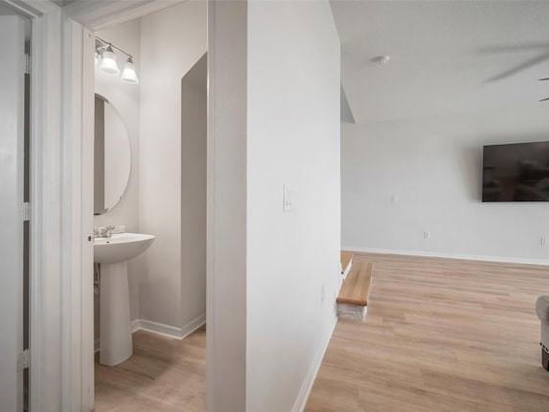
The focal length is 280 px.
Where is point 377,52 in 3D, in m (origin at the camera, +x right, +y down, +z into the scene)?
(1.06, -1.58, 2.88)

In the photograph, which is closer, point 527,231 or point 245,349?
point 245,349

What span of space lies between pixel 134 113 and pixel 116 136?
0.91 feet

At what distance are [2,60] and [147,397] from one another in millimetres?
1845

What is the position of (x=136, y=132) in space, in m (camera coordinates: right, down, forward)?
(-1.16, -0.62, 2.30)

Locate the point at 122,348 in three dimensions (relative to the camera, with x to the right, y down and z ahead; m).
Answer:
(-1.05, 0.98, 1.86)

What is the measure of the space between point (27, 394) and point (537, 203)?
6.88 m

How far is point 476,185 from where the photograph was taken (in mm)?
5291

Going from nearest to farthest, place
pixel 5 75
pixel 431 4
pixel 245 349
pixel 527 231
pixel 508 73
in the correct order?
pixel 245 349, pixel 5 75, pixel 431 4, pixel 508 73, pixel 527 231

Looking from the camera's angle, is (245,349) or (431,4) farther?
(431,4)

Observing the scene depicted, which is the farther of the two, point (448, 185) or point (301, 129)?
point (448, 185)

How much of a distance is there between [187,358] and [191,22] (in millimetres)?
2494

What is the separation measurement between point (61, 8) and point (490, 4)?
2.88 meters

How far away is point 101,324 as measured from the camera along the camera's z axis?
1.84 metres

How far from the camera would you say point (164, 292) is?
7.35 feet

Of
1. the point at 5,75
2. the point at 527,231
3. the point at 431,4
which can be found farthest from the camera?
the point at 527,231

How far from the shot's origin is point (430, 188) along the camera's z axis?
5574 millimetres

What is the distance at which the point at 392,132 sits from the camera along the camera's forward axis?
5.82m

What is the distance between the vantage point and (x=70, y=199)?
1.31 metres

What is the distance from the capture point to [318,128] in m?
1.89

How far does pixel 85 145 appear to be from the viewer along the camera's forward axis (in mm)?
1372

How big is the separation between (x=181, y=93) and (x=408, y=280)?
3711 mm

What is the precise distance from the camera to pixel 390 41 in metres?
2.64
